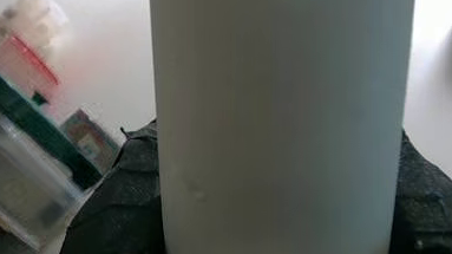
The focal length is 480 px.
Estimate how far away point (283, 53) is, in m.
0.054
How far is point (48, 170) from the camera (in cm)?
101.1
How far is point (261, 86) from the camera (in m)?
0.054
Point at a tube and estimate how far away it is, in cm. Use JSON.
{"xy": [281, 38], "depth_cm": 5.4}
